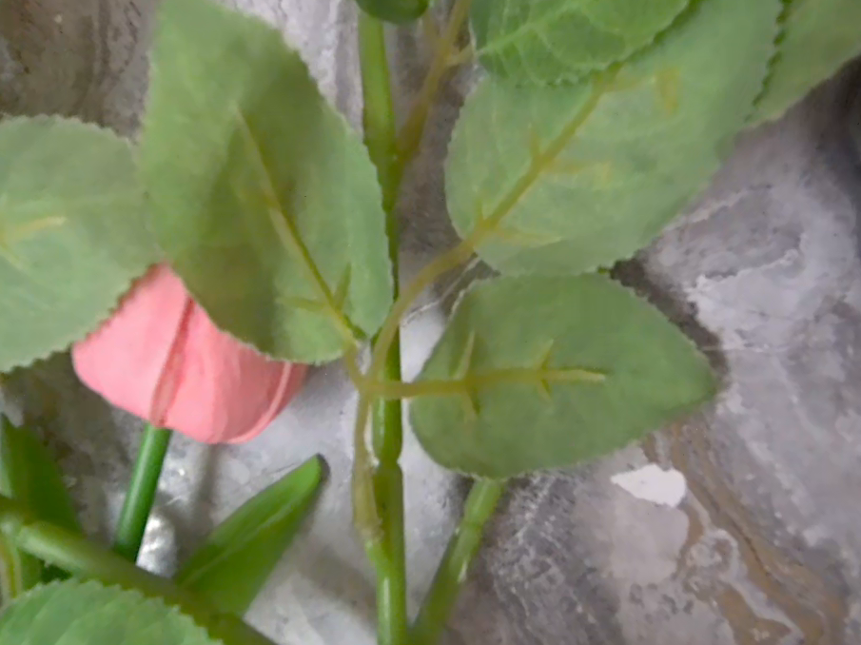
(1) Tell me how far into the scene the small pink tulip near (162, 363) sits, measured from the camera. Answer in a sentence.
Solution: The small pink tulip near (162, 363) sits 3.6 inches from the camera.
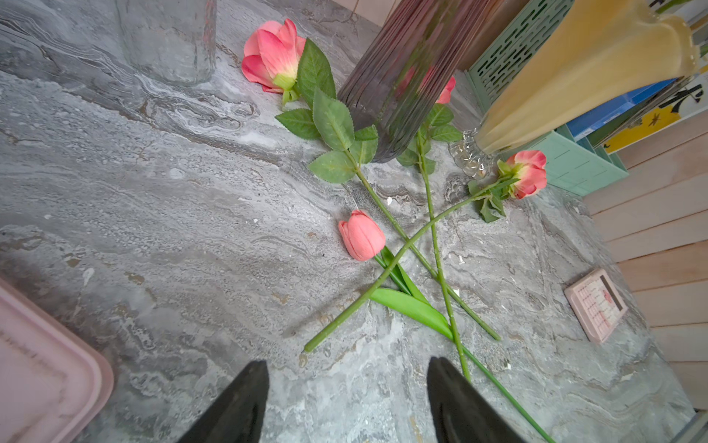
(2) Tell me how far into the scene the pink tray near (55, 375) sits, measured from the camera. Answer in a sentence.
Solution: The pink tray near (55, 375) sits 4.6 inches from the camera.
